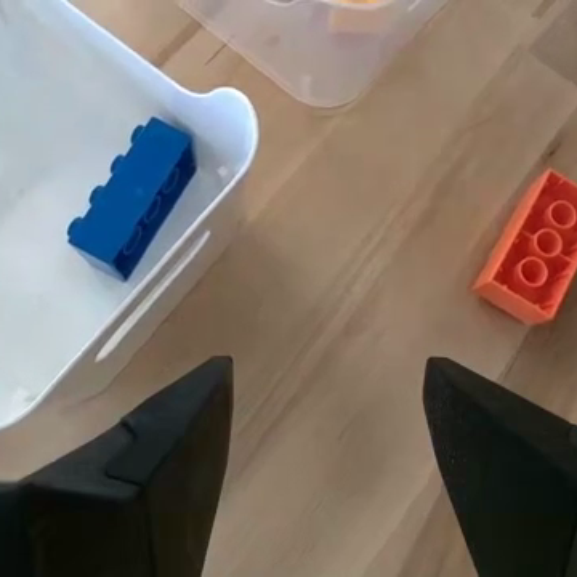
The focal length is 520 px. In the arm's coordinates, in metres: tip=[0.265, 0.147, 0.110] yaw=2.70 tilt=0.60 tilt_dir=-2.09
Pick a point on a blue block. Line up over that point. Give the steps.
Blue block: at (132, 196)
Spot straight below the gripper: (300, 406)
Offset right in the image ≈ -0.070 m
Offset up in the image ≈ 0.082 m
Image right, in the arm's axes = (cos(yaw), sin(yaw)) = (cos(2.70), sin(2.70)) = (-0.904, 0.427)
Image up, in the arm's axes = (-sin(yaw), cos(yaw)) = (-0.427, -0.904)
Move = offset right × image right + offset up × image up = -0.070 × (-0.904, 0.427) + 0.082 × (-0.427, -0.904) = (0.028, -0.104) m
New position = tip + move = (0.265, 0.147) + (0.028, -0.104) = (0.293, 0.043) m
Length of the move = √(0.028² + (-0.104)²) = 0.108 m
Already lined up (within 0.02 m)? 0.108 ≥ 0.02, so no
